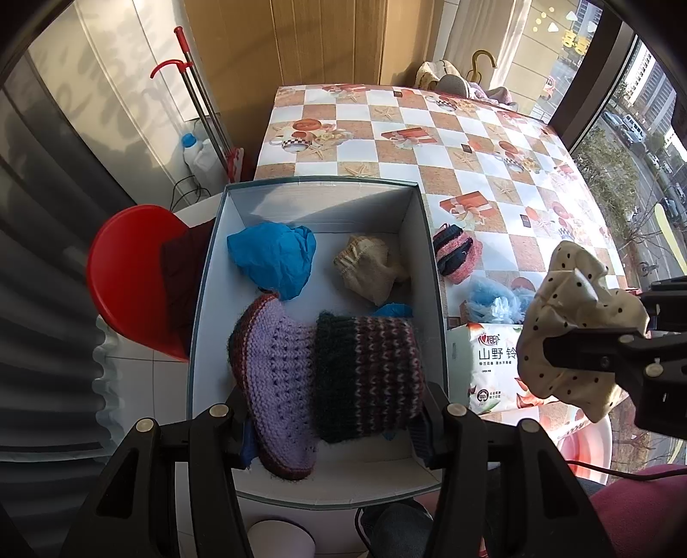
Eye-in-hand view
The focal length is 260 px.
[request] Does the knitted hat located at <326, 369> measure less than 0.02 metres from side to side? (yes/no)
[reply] no
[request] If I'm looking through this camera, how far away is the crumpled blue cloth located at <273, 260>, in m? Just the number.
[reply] 0.259
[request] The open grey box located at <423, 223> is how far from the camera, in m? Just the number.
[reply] 0.238
